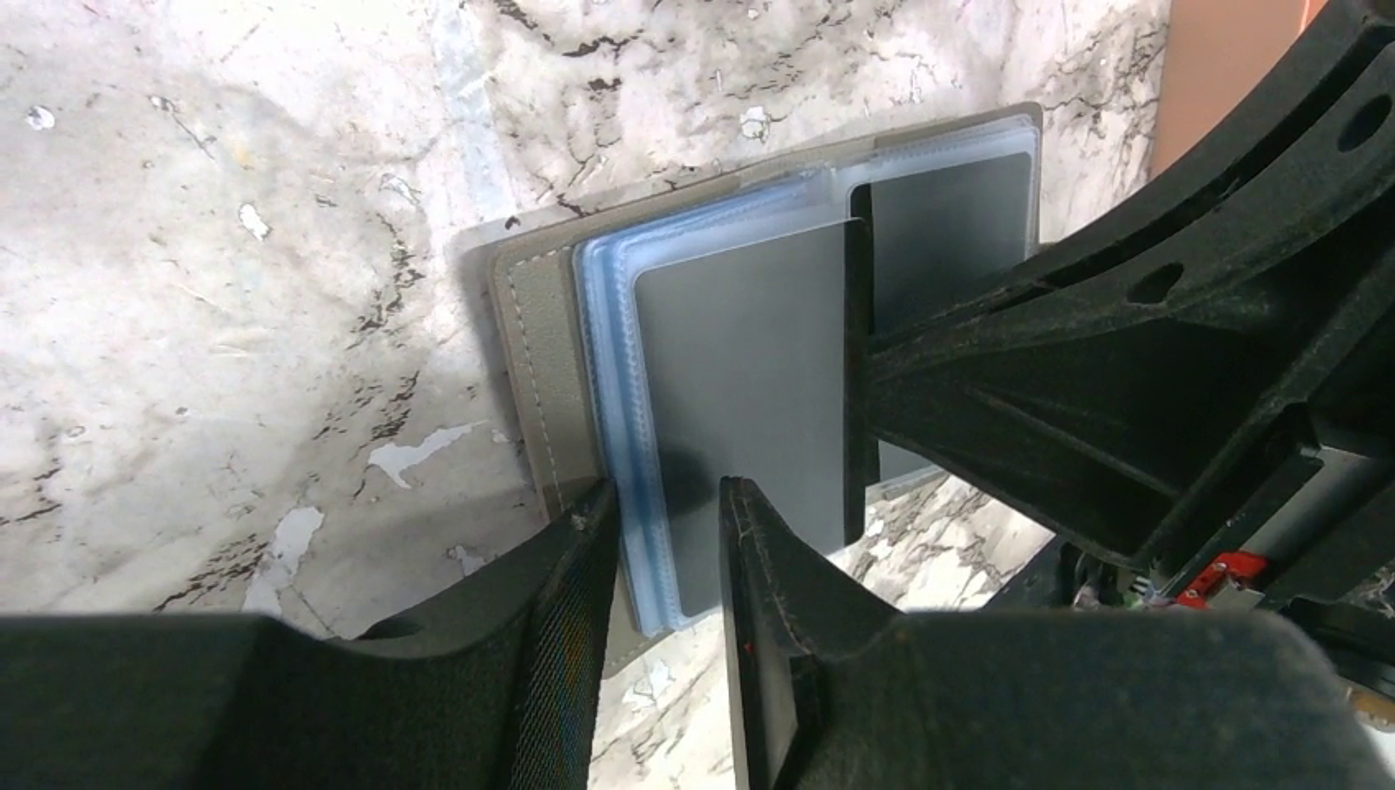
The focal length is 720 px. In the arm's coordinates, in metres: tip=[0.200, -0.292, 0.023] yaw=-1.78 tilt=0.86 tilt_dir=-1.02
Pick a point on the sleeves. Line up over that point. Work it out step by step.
Sleeves: pixel (741, 395)
Where the gripper would land: (654, 484)
Offset right in the picture ~ 0.021 m
Offset up in the picture ~ 0.017 m
Picture right, in the arm's axes = (cos(yaw), sin(yaw)) = (cos(-1.78), sin(-1.78)) = (-0.208, -0.978)
Picture up, in the arm's axes = (-sin(yaw), cos(yaw)) = (0.978, -0.208)
Move = offset right * picture right + offset up * picture up = 0.021 * (-0.208, -0.978) + 0.017 * (0.978, -0.208) = (0.012, -0.024) m
Target = tip + move = (0.200, -0.292) + (0.012, -0.024) = (0.212, -0.316) m
Distance to move = sqrt(0.012**2 + (-0.024)**2) = 0.027 m
Lined up before moving (within 0.02 m)? 0.027 >= 0.02, so no
